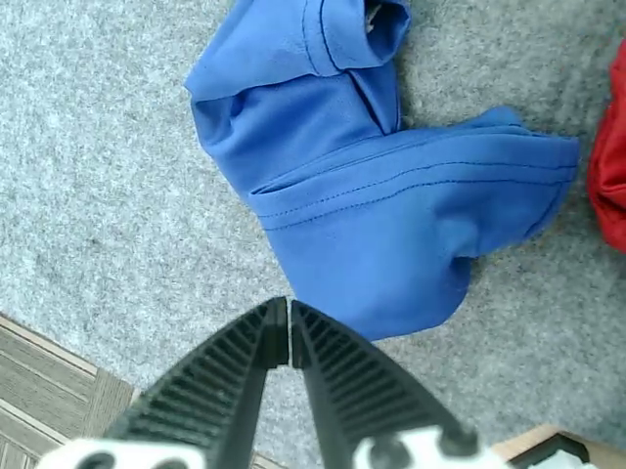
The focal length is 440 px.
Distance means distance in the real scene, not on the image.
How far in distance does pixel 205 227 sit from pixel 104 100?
0.324 feet

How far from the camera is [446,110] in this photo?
214 mm

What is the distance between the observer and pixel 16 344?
1.187 m

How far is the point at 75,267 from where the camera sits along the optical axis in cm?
28.4

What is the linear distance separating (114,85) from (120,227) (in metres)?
0.084

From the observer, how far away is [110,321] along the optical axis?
0.282 m

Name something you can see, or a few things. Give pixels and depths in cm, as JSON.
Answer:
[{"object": "blue shirt", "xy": [390, 225], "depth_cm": 18.0}, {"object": "wooden floor", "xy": [39, 411], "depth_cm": 118.3}]

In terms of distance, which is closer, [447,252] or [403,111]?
[447,252]

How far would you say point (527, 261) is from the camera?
212mm

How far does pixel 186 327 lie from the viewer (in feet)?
0.877

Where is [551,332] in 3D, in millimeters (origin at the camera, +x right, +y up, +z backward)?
(114, -46, -211)

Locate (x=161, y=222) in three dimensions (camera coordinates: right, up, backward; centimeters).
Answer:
(-8.9, 0.8, -26.4)

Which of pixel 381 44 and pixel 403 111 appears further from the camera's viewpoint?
pixel 403 111

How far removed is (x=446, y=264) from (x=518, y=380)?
0.092 m

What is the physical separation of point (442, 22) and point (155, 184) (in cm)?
17.8

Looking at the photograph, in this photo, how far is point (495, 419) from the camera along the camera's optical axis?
0.221m

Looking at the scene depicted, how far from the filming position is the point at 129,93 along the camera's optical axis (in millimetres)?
260

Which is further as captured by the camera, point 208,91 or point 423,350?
point 423,350
